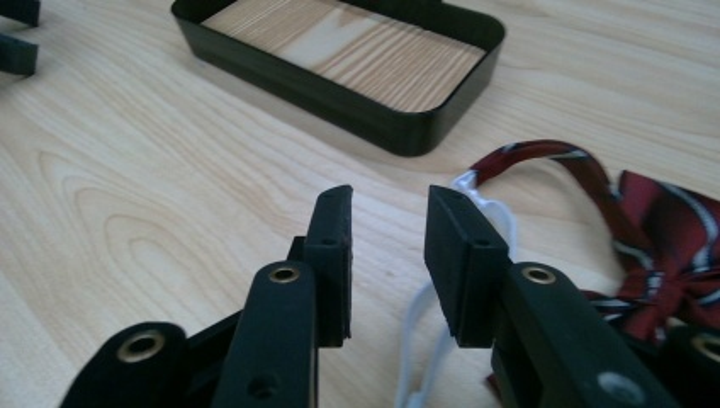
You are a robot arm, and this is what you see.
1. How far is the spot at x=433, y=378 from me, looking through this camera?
roughly 13.4cm
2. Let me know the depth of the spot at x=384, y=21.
roughly 24.9cm
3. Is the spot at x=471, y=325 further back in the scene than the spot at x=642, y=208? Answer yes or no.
no
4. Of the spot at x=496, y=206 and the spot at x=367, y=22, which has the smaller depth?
the spot at x=496, y=206
